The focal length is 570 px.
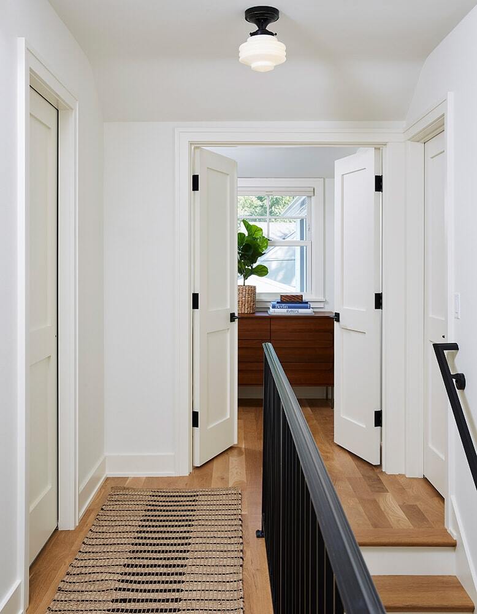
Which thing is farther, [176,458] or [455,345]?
[176,458]

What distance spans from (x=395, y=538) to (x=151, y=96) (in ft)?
8.73

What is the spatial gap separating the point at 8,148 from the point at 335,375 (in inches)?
106

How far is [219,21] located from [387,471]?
105 inches

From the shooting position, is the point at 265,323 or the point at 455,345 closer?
the point at 455,345

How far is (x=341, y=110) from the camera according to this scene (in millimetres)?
3373

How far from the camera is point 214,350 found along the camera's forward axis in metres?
3.78

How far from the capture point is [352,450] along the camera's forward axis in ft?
12.5

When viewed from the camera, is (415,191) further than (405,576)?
Yes

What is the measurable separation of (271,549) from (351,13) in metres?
2.23

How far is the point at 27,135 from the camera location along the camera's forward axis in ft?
6.91

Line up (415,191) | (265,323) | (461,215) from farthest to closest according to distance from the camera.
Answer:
(265,323), (415,191), (461,215)

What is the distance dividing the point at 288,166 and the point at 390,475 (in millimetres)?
3104

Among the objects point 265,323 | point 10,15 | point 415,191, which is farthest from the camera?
point 265,323

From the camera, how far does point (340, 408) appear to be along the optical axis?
397cm

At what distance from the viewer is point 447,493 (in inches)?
104

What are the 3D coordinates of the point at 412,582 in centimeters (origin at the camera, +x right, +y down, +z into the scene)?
(78, 124, 255)

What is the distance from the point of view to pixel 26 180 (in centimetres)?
208

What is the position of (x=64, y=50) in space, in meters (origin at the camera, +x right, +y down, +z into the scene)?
(-0.79, -1.17, 2.58)

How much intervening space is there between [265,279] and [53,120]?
129 inches

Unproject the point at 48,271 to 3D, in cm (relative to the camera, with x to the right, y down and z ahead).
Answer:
(-88, -17, 264)

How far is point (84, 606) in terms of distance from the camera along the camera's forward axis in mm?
2102

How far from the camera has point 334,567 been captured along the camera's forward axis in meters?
0.75
